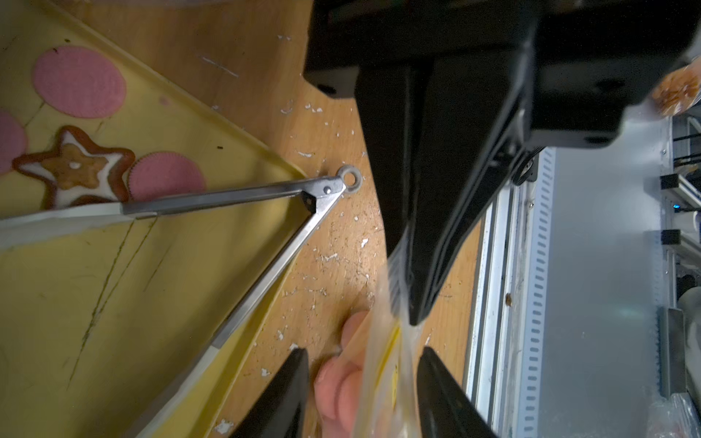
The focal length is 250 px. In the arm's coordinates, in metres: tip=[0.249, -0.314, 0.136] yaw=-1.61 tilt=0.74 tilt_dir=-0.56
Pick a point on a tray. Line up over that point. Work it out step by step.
Tray: at (114, 304)
Where the gripper would land: (296, 307)
Offset right in the image ~ -0.117 m
Offset up in the image ~ 0.011 m
Image right, in the arm's axes = (cos(yaw), sin(yaw)) = (cos(-1.61), sin(-1.61)) = (-0.039, -0.999)
Image up, in the arm's axes = (-sin(yaw), cos(yaw)) = (0.999, -0.039)
Move = offset right * image right + offset up * image up = -0.117 * (-0.039, -0.999) + 0.011 * (0.999, -0.039) = (0.016, 0.116) m
Target = tip + move = (0.249, -0.314) + (0.016, 0.116) = (0.265, -0.198) m
Length of the move = sqrt(0.016**2 + 0.116**2) = 0.117 m
Lined up to begin with (within 0.02 m)? 0.117 >= 0.02, so no
